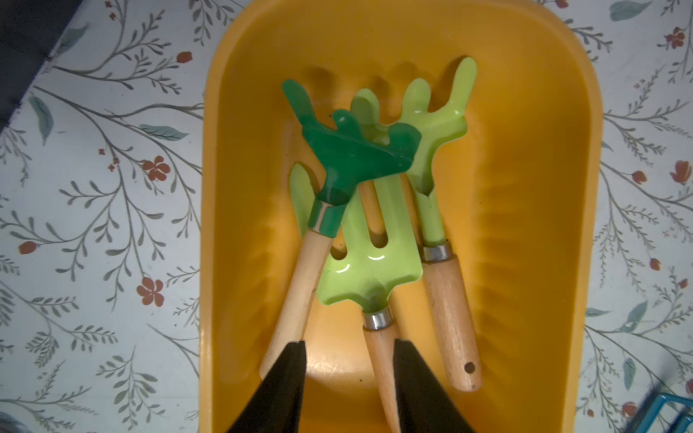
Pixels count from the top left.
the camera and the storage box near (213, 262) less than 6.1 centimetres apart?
no
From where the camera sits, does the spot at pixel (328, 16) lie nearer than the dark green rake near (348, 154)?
yes
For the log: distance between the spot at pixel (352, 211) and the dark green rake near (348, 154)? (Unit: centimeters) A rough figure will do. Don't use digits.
three centimetres
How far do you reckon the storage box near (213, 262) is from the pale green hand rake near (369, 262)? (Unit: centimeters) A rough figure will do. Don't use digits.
nine centimetres
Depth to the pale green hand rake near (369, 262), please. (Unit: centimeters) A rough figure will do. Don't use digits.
fifteen centimetres
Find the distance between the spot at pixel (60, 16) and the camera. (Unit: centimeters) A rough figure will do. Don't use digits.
fifteen centimetres
